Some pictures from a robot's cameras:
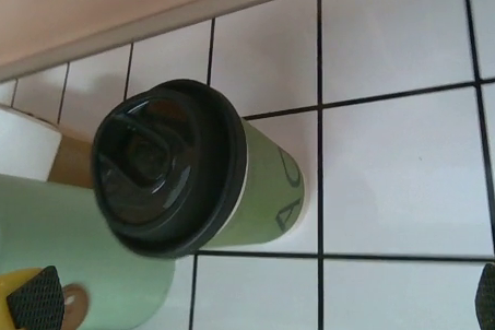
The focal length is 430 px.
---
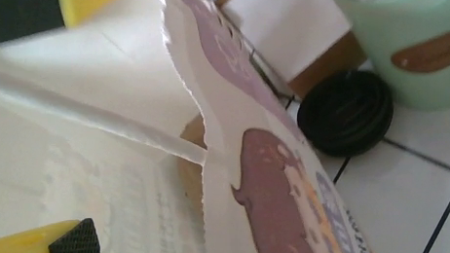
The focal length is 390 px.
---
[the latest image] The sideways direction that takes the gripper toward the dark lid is right.
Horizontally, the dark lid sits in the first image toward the left.
